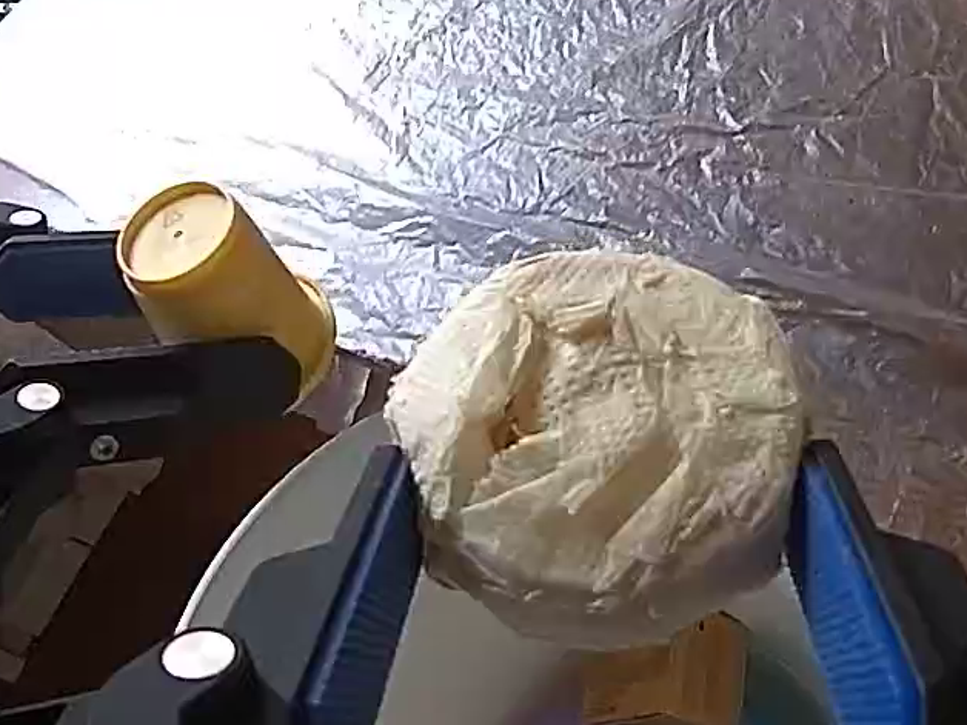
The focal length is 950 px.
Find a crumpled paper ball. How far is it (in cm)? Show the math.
Location: (608, 425)
Edges: (421, 499), (800, 393)
Apparent size = √((800 − 421)² + (499 − 393)²) = 394 px
Actual size ≈ 4.7 cm
Distance from the camera = focal length × actual size / apparent size = 950 × 4.7 / 394 = 11.3 cm
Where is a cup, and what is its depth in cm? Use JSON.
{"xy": [216, 279], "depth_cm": 15.3}
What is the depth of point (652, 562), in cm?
10.3
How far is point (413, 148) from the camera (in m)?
0.25
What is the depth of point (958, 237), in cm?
19.3
